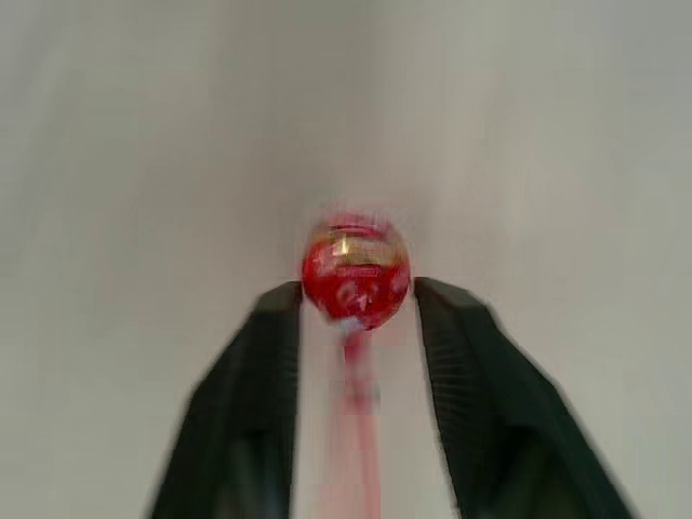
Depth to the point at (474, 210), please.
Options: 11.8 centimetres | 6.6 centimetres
11.8 centimetres
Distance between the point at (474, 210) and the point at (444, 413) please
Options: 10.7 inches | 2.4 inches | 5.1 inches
2.4 inches
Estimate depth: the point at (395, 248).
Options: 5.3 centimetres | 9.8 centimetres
9.8 centimetres
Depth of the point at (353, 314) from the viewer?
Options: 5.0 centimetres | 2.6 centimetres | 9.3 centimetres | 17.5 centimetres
9.3 centimetres
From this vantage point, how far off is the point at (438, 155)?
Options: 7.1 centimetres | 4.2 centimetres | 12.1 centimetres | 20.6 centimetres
12.1 centimetres
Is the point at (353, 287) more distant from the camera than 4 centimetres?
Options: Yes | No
Yes
